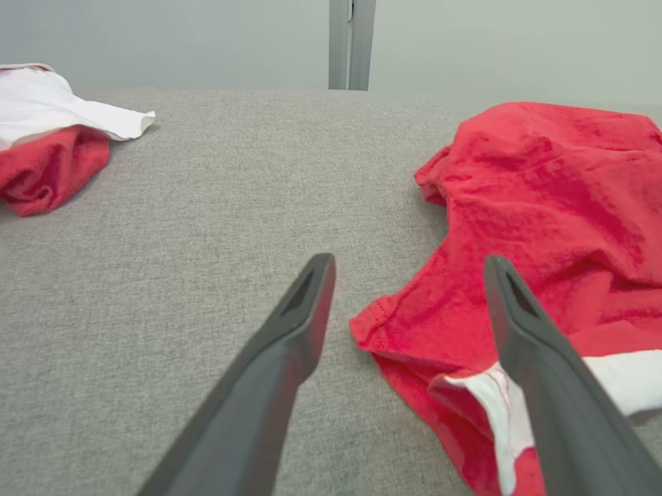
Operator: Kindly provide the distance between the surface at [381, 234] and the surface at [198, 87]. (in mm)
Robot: about 585 millimeters
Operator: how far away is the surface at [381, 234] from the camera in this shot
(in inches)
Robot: about 9.1 inches
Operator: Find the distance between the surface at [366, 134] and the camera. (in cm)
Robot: about 32.4 centimeters
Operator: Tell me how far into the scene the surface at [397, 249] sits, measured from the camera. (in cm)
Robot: about 22.2 centimeters
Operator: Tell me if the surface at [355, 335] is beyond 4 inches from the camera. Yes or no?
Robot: yes
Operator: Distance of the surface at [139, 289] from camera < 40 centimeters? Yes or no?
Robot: yes
